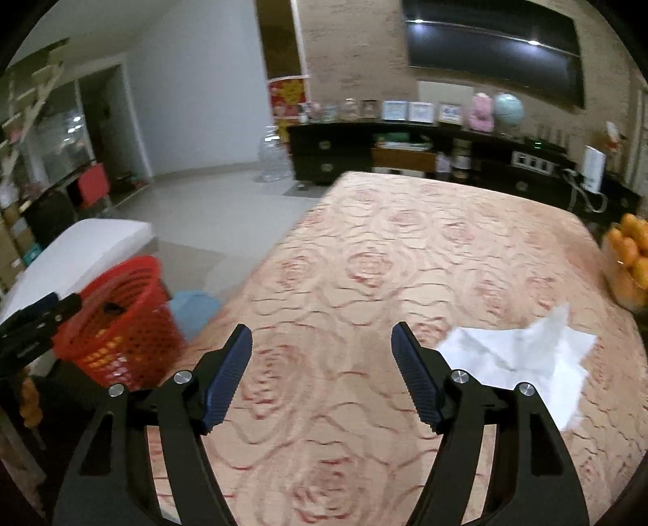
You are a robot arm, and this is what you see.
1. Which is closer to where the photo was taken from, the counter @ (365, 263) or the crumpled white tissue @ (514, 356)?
the crumpled white tissue
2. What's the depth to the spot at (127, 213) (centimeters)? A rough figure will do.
212 cm
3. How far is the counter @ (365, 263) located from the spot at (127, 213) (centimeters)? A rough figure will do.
292 cm
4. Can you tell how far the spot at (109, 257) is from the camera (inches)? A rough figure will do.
17 in
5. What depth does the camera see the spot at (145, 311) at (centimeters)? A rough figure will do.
22 cm
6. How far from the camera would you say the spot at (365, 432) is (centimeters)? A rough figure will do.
17 cm
